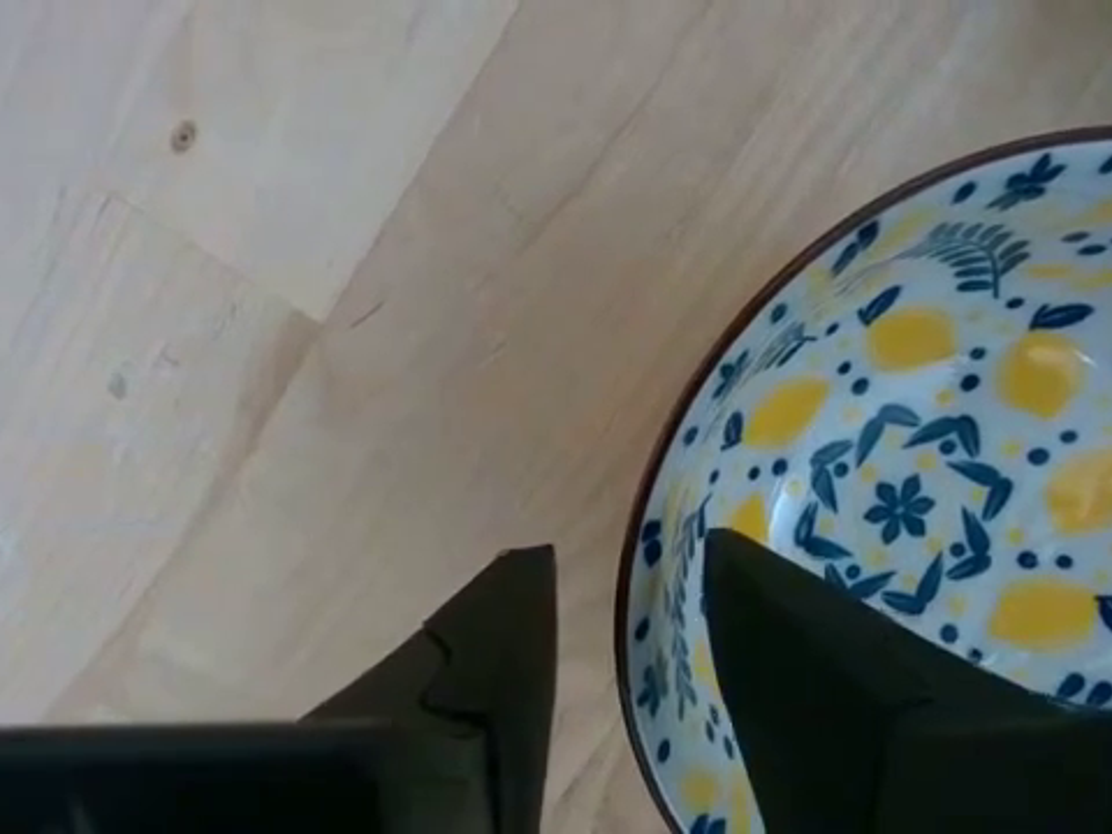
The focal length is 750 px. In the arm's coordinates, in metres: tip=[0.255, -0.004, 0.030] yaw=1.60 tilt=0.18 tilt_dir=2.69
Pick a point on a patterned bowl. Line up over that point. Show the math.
Patterned bowl: at (981, 418)
Spot straight below the gripper: (584, 478)
Offset right in the image ≈ 0.066 m
Offset up in the image ≈ 0.016 m
Image right, in the arm's axes = (cos(yaw), sin(yaw)) = (cos(1.60), sin(1.60)) = (-0.029, 1.000)
Image up, in the arm's axes = (-sin(yaw), cos(yaw)) = (-1.000, -0.029)
Move = offset right × image right + offset up × image up = 0.066 × (-0.029, 1.000) + 0.016 × (-1.000, -0.029) = (-0.018, 0.066) m
New position = tip + move = (0.255, -0.004) + (-0.018, 0.066) = (0.237, 0.062) m
Length of the move = √((-0.018)² + 0.066²) = 0.068 m
Lined up before the move (within 0.02 m)? 0.068 ≥ 0.02, so no
